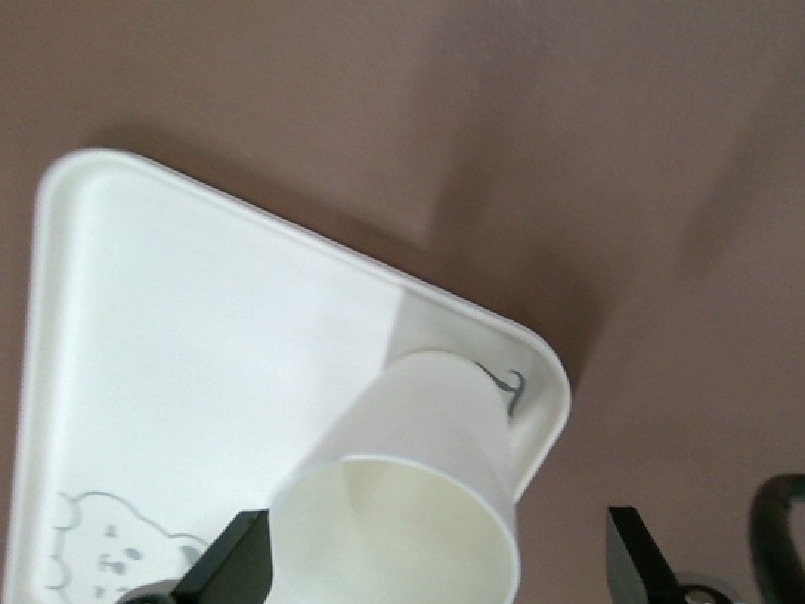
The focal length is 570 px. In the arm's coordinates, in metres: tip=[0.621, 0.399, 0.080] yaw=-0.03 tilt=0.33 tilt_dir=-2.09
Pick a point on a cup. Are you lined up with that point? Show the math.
Cup: at (381, 569)
Spot straight below the gripper: (478, 378)
Gap right in the image ≈ -0.022 m
Gap up in the image ≈ -0.035 m
Image right, in the arm's axes = (cos(yaw), sin(yaw)) = (cos(-0.03), sin(-0.03)) = (1.000, -0.030)
Image up, in the arm's axes = (-sin(yaw), cos(yaw)) = (0.030, 1.000)
Move = gap right × image right + gap up × image up = -0.022 × (1.000, -0.030) + (-0.035) × (0.030, 1.000) = (-0.023, -0.034) m
Goal = tip + move = (0.621, 0.399) + (-0.023, -0.034) = (0.598, 0.365) m
Distance to move = √((-0.023)² + (-0.034)²) = 0.041 m
Lined up (within 0.02 m)? 0.041 ≥ 0.02, so no
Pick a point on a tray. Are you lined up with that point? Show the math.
Tray: at (204, 335)
Spot straight below the gripper: (478, 378)
Gap right in the image ≈ -0.116 m
Gap up in the image ≈ 0.014 m
Image right, in the arm's axes = (cos(yaw), sin(yaw)) = (cos(-0.03), sin(-0.03)) = (1.000, -0.030)
Image up, in the arm's axes = (-sin(yaw), cos(yaw)) = (0.030, 1.000)
Move = gap right × image right + gap up × image up = -0.116 × (1.000, -0.030) + 0.014 × (0.030, 1.000) = (-0.116, 0.017) m
Goal = tip + move = (0.621, 0.399) + (-0.116, 0.017) = (0.505, 0.416) m
Distance to move = √((-0.116)² + 0.017²) = 0.117 m
Lined up (within 0.02 m)? 0.117 ≥ 0.02, so no
